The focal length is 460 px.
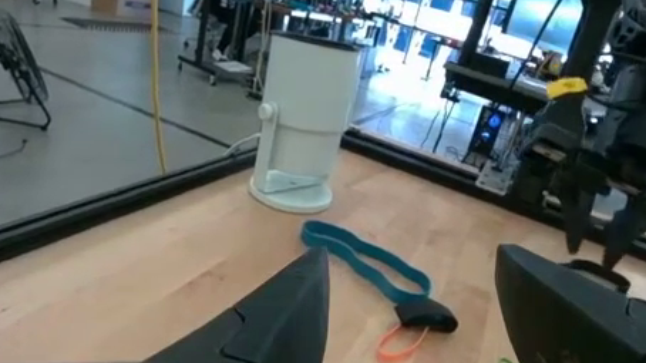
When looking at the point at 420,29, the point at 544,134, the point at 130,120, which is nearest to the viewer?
the point at 544,134

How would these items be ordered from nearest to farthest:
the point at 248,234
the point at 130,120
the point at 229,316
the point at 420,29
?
the point at 229,316 → the point at 248,234 → the point at 130,120 → the point at 420,29

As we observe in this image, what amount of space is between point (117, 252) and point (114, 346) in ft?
0.36

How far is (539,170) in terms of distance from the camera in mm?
692

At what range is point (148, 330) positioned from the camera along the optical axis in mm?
334

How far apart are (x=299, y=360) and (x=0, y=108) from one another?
3.28 metres

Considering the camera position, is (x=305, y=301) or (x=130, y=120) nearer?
(x=305, y=301)

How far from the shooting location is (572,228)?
16.00 inches

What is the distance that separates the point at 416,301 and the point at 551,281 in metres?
0.34

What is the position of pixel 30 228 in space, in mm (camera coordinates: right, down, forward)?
(-230, 37, 385)

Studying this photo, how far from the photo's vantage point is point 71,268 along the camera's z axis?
0.38 m

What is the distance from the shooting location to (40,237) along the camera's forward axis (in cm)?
39.5

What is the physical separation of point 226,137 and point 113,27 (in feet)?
9.86

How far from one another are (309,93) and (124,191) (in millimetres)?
210

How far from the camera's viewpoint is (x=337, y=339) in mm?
363

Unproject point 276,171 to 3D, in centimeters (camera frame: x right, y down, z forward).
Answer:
(-5.2, -1.1, 54.0)

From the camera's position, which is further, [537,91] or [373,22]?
[373,22]

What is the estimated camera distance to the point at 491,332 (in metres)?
0.41

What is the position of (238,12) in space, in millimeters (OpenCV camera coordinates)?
(-759, -1541, 4271)

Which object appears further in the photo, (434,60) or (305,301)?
(434,60)

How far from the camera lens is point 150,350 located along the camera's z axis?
31.7 cm

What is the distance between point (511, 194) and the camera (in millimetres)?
726

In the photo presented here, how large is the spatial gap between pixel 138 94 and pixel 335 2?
6.313 ft
